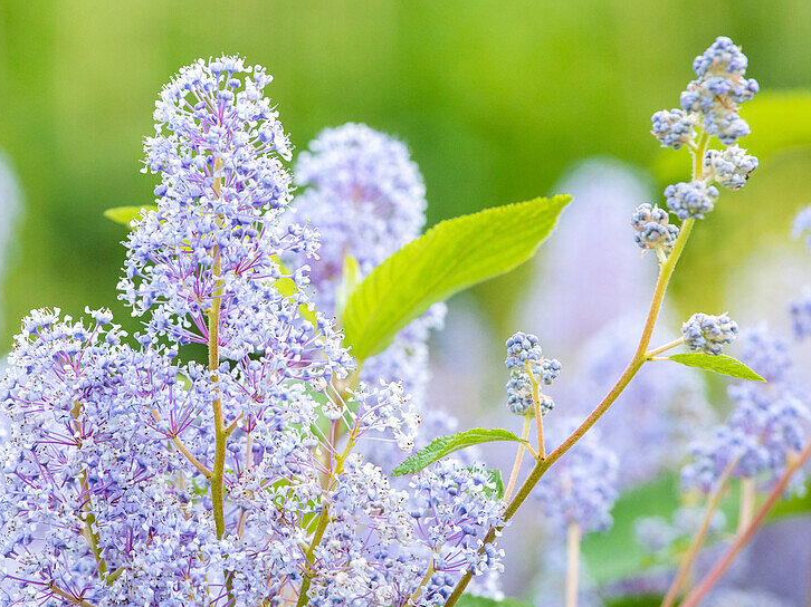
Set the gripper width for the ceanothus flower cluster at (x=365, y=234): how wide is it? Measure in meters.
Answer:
I'd estimate 0.040m.
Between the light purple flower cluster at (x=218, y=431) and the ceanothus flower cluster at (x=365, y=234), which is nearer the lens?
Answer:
The light purple flower cluster is closer to the camera.
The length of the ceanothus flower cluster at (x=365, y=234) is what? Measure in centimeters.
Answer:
My estimate is 10.0cm.
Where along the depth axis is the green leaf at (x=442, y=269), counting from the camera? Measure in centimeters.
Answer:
It's 46.8cm away.
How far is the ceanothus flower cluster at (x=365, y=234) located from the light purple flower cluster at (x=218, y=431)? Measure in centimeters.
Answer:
~12.3cm
